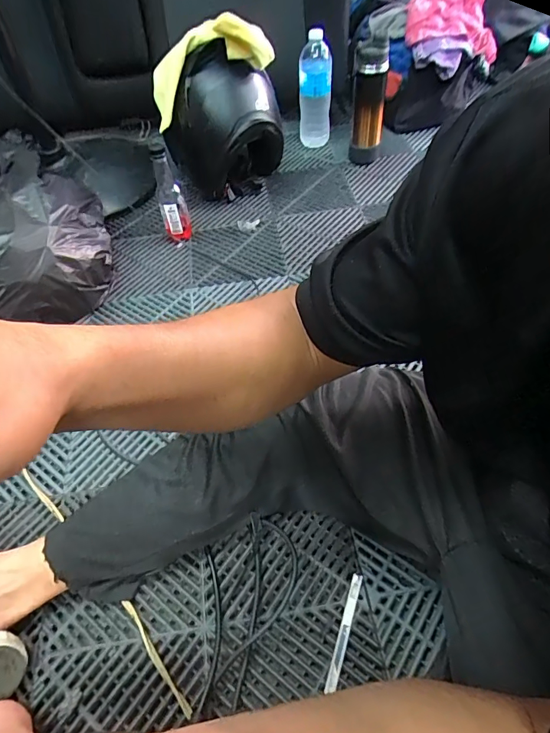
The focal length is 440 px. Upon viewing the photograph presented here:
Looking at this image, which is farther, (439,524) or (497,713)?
(439,524)

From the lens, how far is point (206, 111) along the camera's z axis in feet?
2.841

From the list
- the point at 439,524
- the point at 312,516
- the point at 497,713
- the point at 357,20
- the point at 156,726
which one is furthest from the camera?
the point at 357,20

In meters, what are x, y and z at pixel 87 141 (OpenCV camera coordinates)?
(-0.474, -0.568, 1.106)

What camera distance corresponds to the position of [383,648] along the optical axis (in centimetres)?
50.4

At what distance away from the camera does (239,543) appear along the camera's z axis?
584 mm

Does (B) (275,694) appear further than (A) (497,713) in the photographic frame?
Yes

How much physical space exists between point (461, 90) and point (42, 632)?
1435 mm

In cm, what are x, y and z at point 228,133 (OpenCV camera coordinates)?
(-9.5, -47.0, 88.2)

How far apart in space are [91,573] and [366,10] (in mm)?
1508

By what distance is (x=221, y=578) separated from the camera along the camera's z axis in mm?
559

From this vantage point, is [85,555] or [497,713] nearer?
[497,713]

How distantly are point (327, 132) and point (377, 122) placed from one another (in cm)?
17.5

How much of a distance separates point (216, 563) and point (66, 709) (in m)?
0.214

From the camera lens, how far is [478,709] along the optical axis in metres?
0.224

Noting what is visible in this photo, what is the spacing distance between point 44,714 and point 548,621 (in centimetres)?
52.2

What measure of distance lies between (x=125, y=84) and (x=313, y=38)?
0.462m

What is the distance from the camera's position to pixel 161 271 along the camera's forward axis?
2.960 ft

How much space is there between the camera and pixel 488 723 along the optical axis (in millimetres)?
217

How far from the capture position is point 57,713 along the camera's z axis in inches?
18.87

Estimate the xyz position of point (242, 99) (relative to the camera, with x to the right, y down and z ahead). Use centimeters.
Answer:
(-6.4, -53.4, 87.5)

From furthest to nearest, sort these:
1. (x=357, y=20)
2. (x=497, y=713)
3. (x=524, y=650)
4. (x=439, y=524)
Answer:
(x=357, y=20) → (x=439, y=524) → (x=524, y=650) → (x=497, y=713)

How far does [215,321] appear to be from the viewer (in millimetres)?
291
